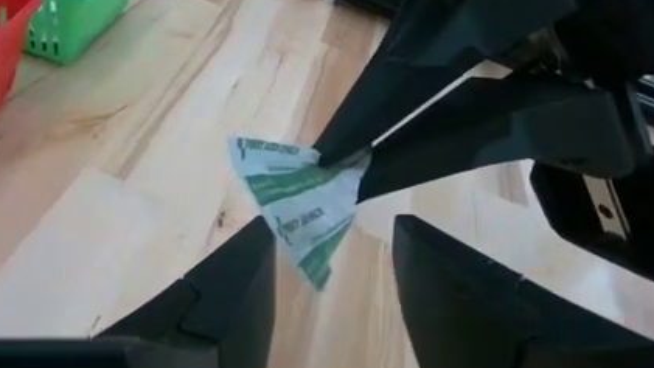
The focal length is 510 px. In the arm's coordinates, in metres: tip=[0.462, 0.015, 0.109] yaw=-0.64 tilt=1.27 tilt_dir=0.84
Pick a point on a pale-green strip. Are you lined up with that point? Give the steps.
Pale-green strip: at (297, 205)
Going straight down, the gripper lands at: (327, 265)
Offset right in the picture ~ -0.009 m
Offset up in the picture ~ 0.012 m
Picture right, in the arm's axes = (cos(yaw), sin(yaw)) = (cos(-0.64), sin(-0.64)) = (0.802, -0.597)
Picture up, in the arm's axes = (-sin(yaw), cos(yaw)) = (0.597, 0.802)
Move = offset right * picture right + offset up * picture up = -0.009 * (0.802, -0.597) + 0.012 * (0.597, 0.802) = (0.000, 0.015) m
Target = tip + move = (0.462, 0.015) + (0.000, 0.015) = (0.462, 0.030) m
Length of the move = sqrt(0.000**2 + 0.015**2) = 0.015 m
Lined up (within 0.02 m)? 0.015 < 0.02, so yes
